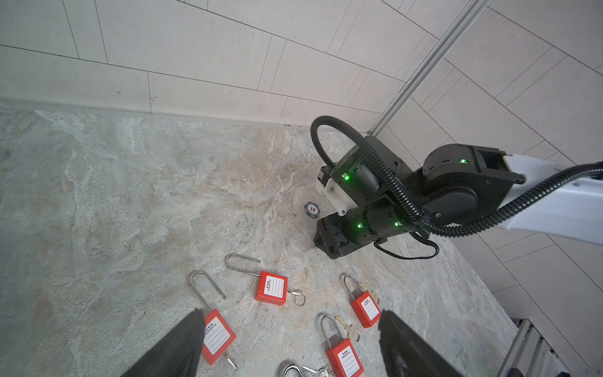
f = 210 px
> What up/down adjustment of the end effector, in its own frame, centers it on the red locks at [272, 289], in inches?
Down by 6.9 in
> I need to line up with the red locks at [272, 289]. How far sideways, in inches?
Left by 1.0 in
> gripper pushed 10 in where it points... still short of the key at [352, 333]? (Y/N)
N
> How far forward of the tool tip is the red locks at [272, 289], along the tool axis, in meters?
Approx. 0.174 m
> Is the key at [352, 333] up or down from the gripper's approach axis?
Down
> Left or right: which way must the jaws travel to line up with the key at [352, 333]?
Right
